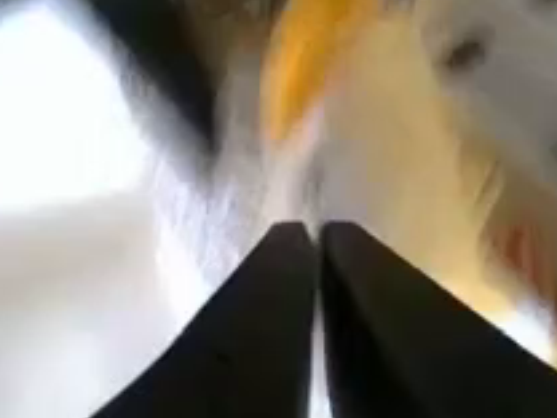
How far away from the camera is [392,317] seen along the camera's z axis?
80 millimetres

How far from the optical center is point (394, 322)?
80mm

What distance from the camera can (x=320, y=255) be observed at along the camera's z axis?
0.098 m

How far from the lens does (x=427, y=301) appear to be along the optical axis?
84 millimetres

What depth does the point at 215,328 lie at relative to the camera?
0.250ft

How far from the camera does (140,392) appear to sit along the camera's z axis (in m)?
0.065

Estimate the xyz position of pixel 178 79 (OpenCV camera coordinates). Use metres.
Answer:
(-0.016, -0.020, 0.133)

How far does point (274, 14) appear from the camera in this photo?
129 millimetres

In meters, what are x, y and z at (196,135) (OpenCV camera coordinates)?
(-0.013, -0.012, 0.136)

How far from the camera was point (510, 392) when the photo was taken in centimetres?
6.7

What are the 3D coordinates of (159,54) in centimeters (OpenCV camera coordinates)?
(-1.8, -2.4, 13.1)

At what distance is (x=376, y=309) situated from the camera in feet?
0.271
